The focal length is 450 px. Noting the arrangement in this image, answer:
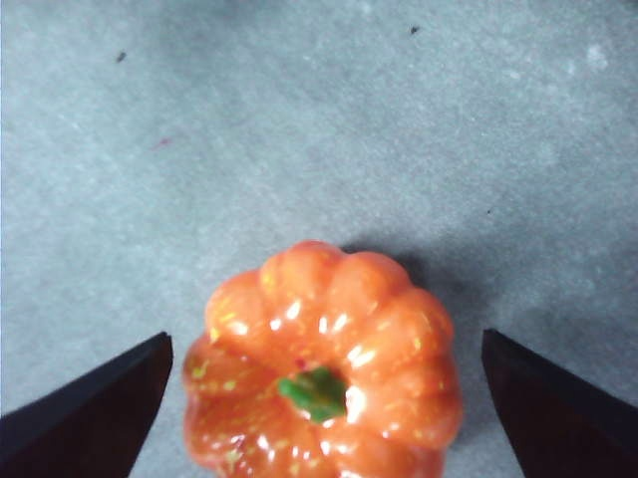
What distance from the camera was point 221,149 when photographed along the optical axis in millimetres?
180

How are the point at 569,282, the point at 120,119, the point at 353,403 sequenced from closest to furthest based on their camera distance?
the point at 353,403
the point at 569,282
the point at 120,119

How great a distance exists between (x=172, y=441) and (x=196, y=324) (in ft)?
0.14

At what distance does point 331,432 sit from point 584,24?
0.17 metres

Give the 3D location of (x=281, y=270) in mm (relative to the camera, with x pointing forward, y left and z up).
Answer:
(125, 13, -9)

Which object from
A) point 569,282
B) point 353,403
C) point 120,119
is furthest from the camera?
point 120,119

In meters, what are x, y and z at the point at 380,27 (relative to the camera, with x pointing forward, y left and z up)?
(0.180, -0.021, 0.084)

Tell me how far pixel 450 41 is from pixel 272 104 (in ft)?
0.24

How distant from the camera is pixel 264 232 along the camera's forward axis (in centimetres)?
17.4

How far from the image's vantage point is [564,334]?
0.16 meters

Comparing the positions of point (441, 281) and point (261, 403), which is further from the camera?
point (441, 281)

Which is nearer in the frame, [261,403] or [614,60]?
[261,403]

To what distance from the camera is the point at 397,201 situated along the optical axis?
0.17m

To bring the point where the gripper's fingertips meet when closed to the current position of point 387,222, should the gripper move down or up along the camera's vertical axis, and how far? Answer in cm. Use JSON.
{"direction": "up", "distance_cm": 3.5}

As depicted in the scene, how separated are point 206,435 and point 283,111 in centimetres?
12.1

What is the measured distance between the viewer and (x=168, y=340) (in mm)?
122

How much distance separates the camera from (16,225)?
186 mm

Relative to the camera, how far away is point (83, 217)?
0.601 ft

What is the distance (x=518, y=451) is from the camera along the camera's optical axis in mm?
105

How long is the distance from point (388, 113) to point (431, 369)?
0.10 m

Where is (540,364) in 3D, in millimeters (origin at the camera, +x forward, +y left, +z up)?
(99, -47, -28)

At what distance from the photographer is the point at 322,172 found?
174 mm

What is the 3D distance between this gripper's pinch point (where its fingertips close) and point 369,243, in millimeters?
55

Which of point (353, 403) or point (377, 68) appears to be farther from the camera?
point (377, 68)

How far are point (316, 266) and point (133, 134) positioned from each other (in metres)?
0.11

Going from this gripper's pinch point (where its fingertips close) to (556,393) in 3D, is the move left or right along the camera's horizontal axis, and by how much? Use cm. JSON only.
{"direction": "right", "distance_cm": 4.4}

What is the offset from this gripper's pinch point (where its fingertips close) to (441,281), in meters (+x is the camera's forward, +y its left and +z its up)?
(0.041, -0.041, 0.014)
